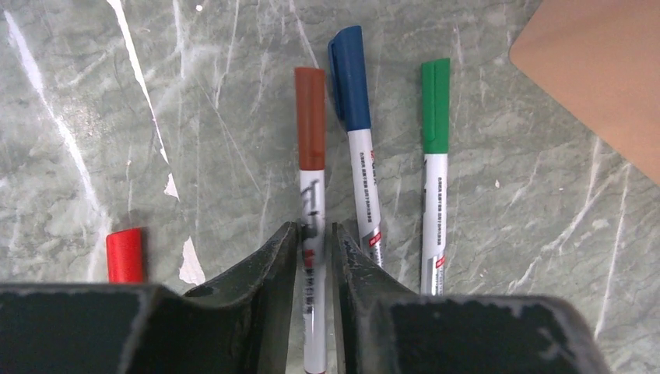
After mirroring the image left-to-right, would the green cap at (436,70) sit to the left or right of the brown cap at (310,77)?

left

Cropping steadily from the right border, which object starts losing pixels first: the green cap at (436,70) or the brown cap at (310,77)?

the green cap

